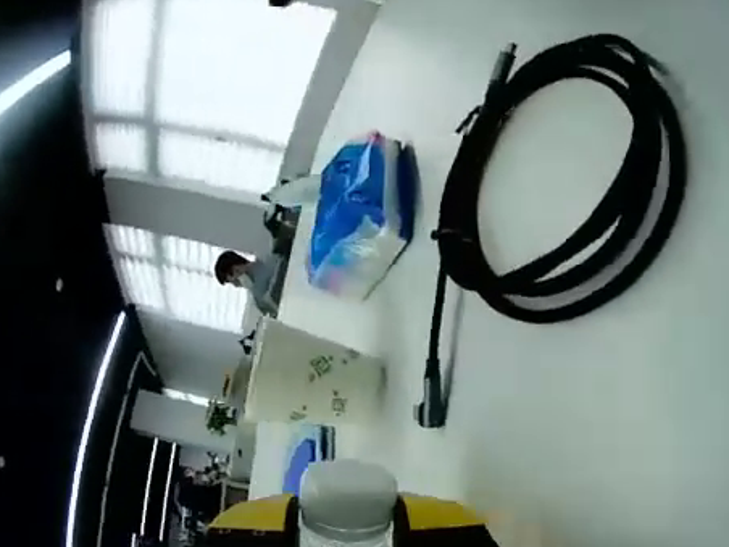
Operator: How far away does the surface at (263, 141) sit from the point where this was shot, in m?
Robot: 2.37 m
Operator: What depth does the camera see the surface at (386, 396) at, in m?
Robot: 0.21 m
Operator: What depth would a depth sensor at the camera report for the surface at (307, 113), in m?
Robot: 2.19 m
